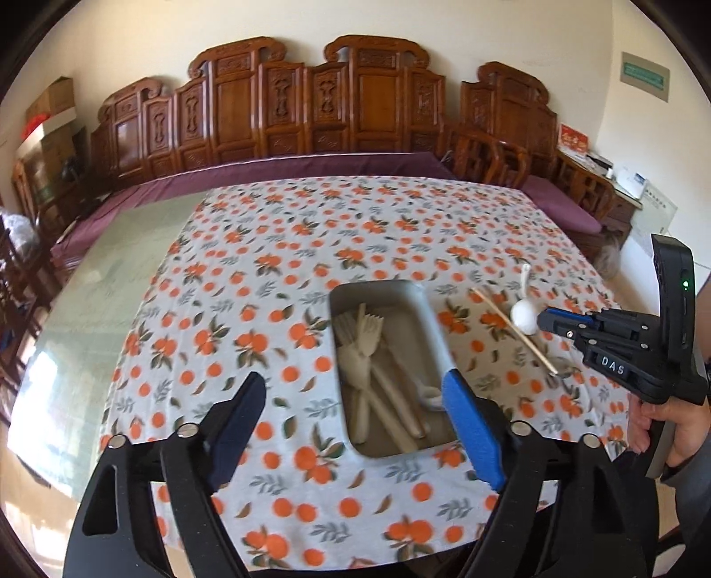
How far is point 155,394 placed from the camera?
272mm

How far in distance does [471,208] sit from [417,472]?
60.2 centimetres

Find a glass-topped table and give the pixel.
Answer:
(111, 284)

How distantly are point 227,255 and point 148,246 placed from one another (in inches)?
9.66

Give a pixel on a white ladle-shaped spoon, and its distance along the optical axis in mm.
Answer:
(522, 314), 358 mm

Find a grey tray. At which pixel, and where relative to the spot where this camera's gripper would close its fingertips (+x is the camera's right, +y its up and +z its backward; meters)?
(430,324), offset (0.092, 0.008, -0.192)

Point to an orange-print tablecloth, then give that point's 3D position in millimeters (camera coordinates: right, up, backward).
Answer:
[275, 275], at (-129, 44, -426)

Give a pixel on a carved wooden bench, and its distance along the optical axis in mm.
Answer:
[356,111], 1092 mm

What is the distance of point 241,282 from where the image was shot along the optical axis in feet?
1.354

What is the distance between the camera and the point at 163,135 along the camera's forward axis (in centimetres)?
99.5

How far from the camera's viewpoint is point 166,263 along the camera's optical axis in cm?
44.3

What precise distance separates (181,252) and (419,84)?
4.301ft

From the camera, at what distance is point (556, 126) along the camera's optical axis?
1091 millimetres

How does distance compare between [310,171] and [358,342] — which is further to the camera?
[310,171]

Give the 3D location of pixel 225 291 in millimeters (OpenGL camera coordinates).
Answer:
(-205, 18, -398)

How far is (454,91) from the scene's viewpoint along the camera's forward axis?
106.7cm

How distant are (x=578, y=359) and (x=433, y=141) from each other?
4.168 feet

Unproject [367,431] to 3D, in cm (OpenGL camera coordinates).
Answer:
(1.3, -13.6, -26.7)

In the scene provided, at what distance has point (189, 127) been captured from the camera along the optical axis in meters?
1.009

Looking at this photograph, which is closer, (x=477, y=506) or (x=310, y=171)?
(x=477, y=506)

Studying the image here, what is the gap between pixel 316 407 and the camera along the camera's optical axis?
286 mm

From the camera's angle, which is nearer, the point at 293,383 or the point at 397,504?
the point at 397,504
